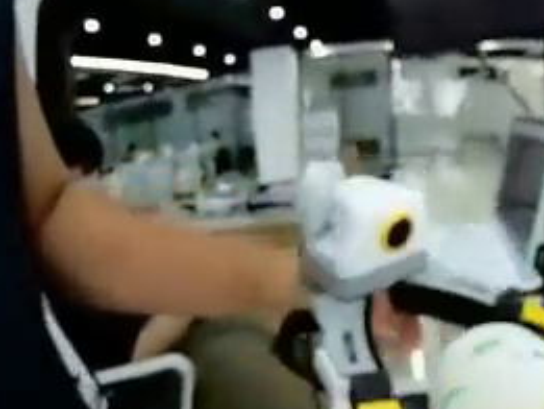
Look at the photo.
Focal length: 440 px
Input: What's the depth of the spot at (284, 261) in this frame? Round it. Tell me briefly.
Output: Roughly 0.3 m.
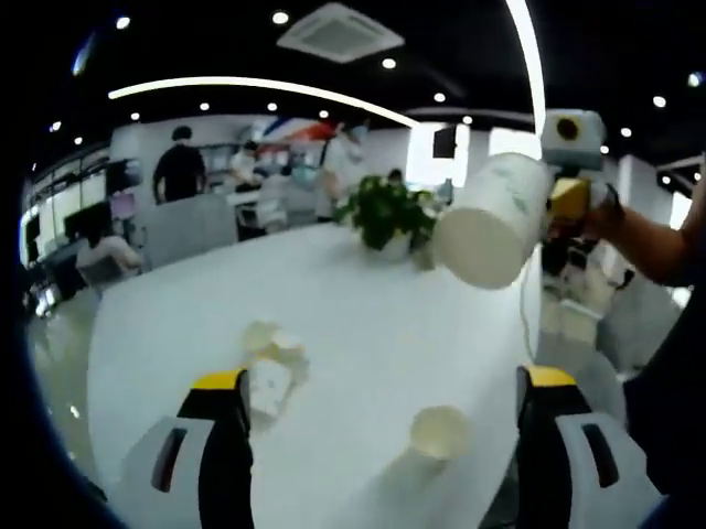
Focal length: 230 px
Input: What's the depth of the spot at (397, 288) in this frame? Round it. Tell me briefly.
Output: Roughly 0.7 m.
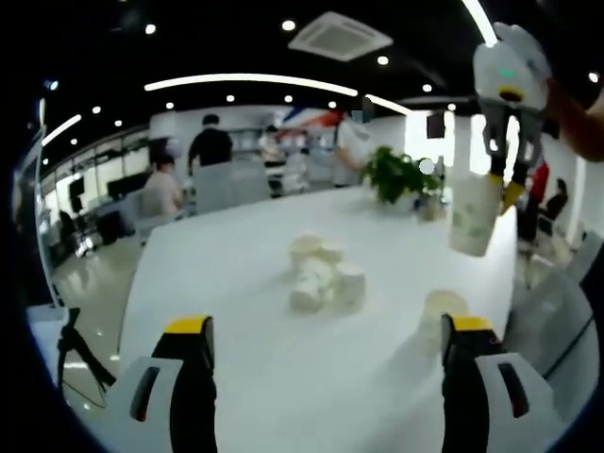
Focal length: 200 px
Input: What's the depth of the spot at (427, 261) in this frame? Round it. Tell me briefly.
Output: Roughly 0.5 m.
